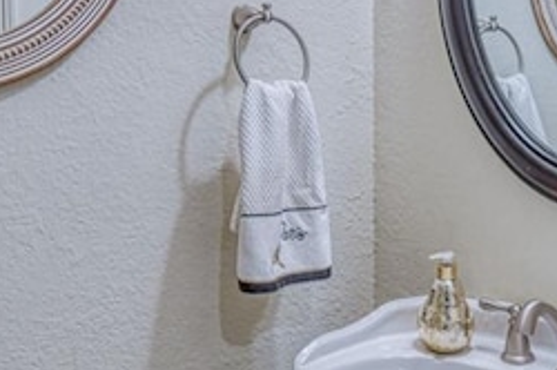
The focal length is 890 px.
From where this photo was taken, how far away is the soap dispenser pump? Roughly 1.46 m
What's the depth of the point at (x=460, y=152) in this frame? Roughly 1.56 m
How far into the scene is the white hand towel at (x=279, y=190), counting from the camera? Roughly 1.45 m
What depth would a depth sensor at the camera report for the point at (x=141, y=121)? Roughly 1.41 m
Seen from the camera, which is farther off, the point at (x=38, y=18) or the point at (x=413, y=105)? The point at (x=413, y=105)
